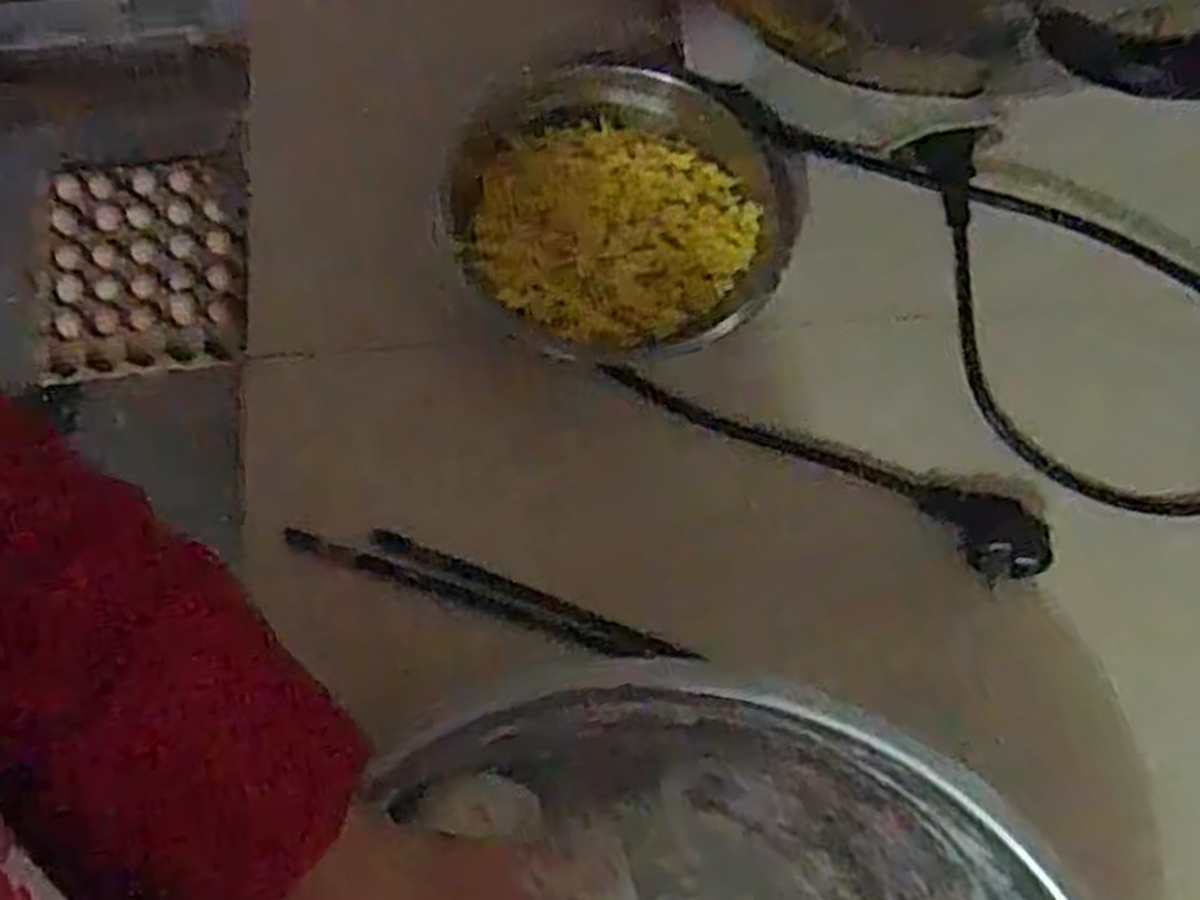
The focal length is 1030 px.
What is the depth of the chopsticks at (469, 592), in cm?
48.7
